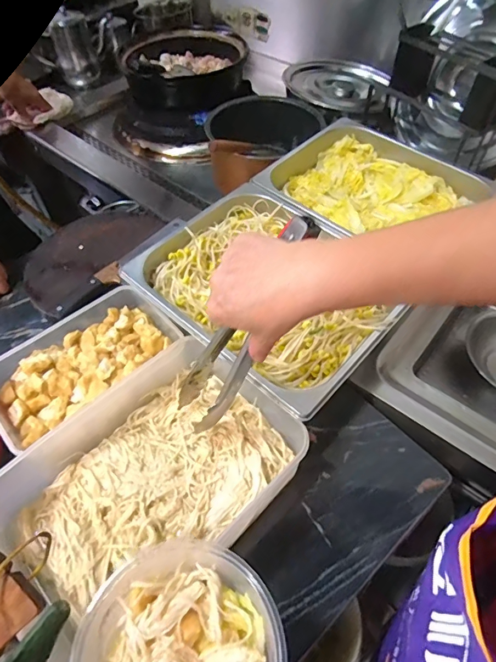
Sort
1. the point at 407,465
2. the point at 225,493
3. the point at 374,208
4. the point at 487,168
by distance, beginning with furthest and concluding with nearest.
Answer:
1. the point at 487,168
2. the point at 374,208
3. the point at 407,465
4. the point at 225,493

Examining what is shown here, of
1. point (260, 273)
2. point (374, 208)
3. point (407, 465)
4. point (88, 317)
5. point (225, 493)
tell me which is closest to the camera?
point (260, 273)

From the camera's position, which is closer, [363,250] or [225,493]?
[363,250]

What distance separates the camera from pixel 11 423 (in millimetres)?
536

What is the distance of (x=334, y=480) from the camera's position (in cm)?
52.7

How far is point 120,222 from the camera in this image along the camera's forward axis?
2.504 feet

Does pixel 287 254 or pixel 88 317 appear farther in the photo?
pixel 88 317

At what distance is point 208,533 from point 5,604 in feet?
0.78

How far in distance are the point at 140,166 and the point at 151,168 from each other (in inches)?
1.25

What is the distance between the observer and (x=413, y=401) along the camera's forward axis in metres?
0.57

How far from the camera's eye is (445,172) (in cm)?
71.2

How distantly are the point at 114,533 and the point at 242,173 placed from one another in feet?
2.07

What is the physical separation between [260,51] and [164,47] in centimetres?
35.6

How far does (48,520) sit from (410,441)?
0.44 metres

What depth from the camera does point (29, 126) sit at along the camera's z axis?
1.05 meters

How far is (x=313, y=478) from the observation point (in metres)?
0.53

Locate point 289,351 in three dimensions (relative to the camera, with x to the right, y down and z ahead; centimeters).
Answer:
(5.1, 2.5, 52.7)

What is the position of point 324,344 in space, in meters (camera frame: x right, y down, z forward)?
(0.094, 0.017, 0.524)

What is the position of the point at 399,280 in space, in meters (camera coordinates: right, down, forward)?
(0.097, -0.032, 0.271)

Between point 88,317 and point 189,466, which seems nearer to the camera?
point 189,466

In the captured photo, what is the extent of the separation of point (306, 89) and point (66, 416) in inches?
34.09

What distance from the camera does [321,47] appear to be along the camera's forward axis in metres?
1.28

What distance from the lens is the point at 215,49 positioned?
3.838ft
